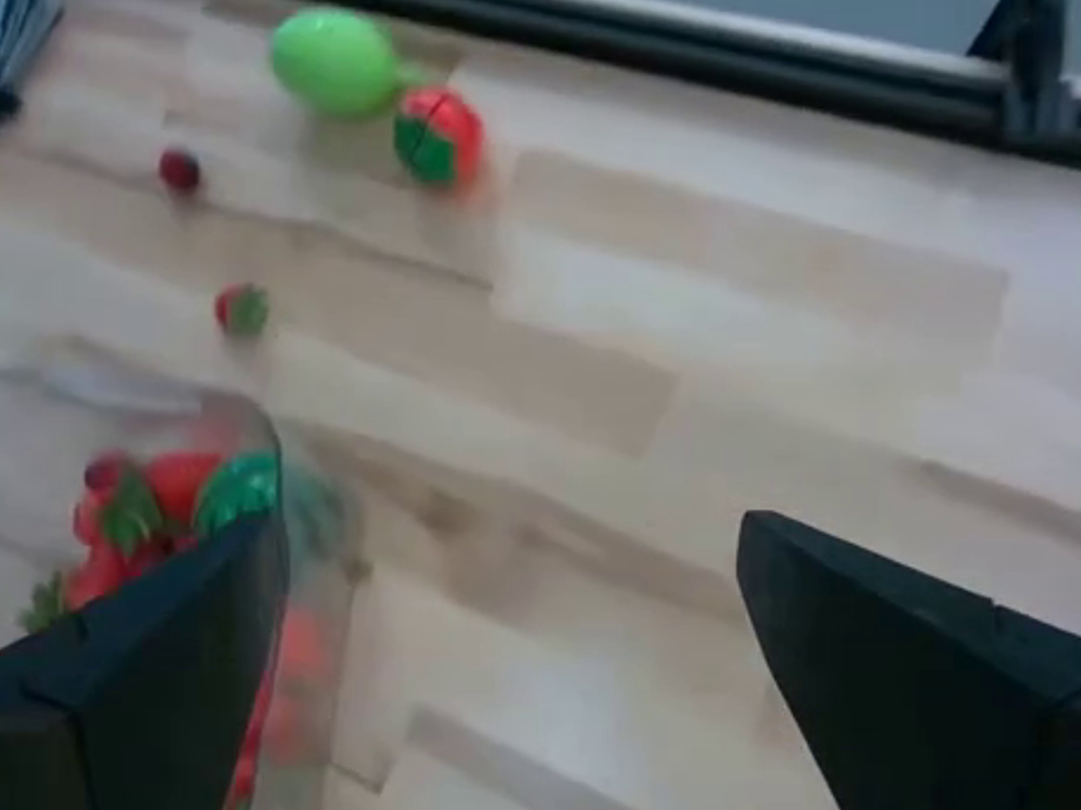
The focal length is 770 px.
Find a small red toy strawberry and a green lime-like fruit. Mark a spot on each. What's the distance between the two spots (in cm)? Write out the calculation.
Small red toy strawberry: at (244, 298), depth: about 38.4 cm
Green lime-like fruit: at (333, 60), depth: about 38.1 cm
Offset across the image: about 12.6 cm
Depth offset = 38.4 - 38.1 = 0.3 cm
Total distance = sqrt(offset across the image^2 + depth offset^2) = sqrt(12.6^2 + 0.3^2) = 12.6 cm
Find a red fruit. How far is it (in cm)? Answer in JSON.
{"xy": [175, 164], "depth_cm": 42.0}
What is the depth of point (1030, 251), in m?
0.32
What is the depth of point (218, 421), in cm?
39.4
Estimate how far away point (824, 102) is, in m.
0.35
